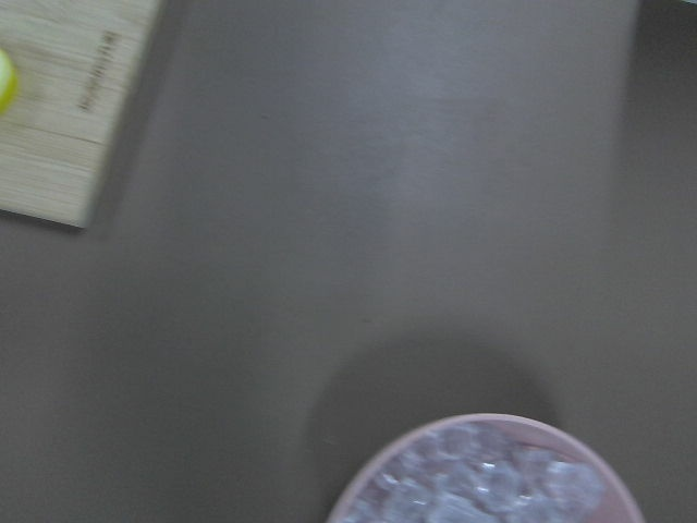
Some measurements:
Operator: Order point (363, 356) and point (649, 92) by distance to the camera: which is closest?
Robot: point (363, 356)
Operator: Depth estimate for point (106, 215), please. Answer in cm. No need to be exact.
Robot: approximately 39 centimeters
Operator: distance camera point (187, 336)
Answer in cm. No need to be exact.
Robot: approximately 38 centimeters
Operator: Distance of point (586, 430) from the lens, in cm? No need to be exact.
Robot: approximately 40 centimeters
